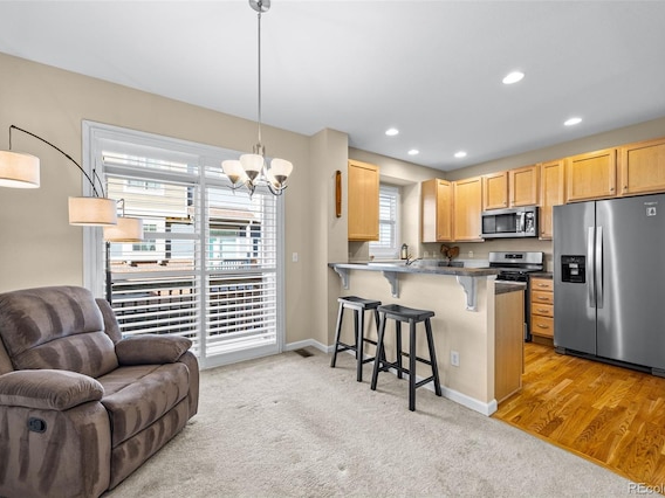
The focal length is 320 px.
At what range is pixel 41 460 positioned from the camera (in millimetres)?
1476

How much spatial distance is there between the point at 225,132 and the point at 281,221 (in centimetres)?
115

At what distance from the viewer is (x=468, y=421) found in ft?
7.71

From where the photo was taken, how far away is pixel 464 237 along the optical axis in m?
5.35

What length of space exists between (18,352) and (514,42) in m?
3.70

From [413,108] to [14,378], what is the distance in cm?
365

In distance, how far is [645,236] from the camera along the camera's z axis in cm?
323

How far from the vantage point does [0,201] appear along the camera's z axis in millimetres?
2358

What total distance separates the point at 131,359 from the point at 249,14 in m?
2.42

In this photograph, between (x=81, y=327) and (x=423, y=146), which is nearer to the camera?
(x=81, y=327)

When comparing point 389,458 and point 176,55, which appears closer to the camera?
point 389,458

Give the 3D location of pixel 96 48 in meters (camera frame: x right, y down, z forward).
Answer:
(-1.74, -1.48, 2.34)

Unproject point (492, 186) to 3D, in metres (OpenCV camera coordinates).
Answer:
(2.46, -0.97, 4.98)

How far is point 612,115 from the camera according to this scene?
3.51 meters

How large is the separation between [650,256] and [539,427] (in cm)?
225

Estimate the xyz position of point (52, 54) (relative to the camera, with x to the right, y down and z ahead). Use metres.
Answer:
(-2.13, -1.48, 2.41)

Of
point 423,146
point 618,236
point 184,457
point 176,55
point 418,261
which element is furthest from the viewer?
point 418,261

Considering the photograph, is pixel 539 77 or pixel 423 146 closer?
pixel 539 77

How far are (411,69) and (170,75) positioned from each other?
2019 millimetres

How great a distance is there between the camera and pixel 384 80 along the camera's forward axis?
9.12ft

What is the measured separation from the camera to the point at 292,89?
2922 millimetres

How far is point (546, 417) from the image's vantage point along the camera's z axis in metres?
2.42

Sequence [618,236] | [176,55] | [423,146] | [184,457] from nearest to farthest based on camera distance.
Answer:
[184,457] < [176,55] < [618,236] < [423,146]
